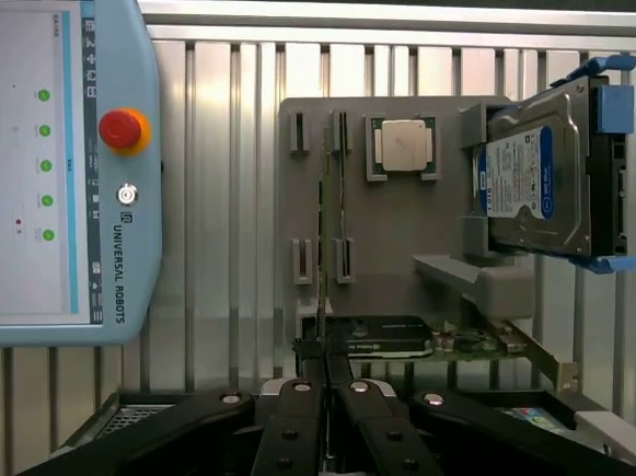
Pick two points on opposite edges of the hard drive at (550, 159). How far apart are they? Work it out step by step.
Actual size ≈ 10.2 cm
Edges: (547, 252), (553, 89)
Size in the image = sqrt((553 - 547)^2 + (252 - 89)^2) = 163 px
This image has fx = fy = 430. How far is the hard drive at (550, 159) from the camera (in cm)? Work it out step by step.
Depth = focal length * actual size / size in the image = 430 * 10.2 / 163 = 26.9 cm
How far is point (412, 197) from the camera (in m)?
0.381
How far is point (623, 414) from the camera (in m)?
0.402
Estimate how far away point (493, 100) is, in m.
0.379
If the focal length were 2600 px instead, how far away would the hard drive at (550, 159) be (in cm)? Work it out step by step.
Depth = focal length * actual size / size in the image = 2600 * 10.2 / 163 = 162.7 cm
